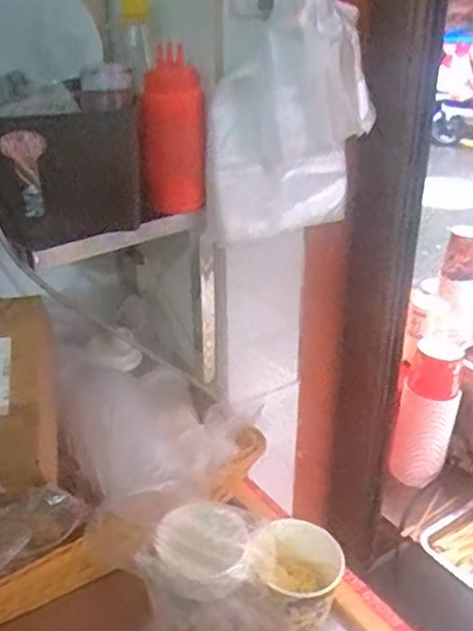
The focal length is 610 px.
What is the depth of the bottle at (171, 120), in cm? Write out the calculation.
Opposite edges: (171, 43), (170, 215)
Physical size ≈ 19.8 cm
Size in pixels = sqrt((171 - 170)^2 + (215 - 43)^2) = 172 px
Distance = focal length * physical size / size in pixels = 610 * 19.8 / 172 = 70.2 cm
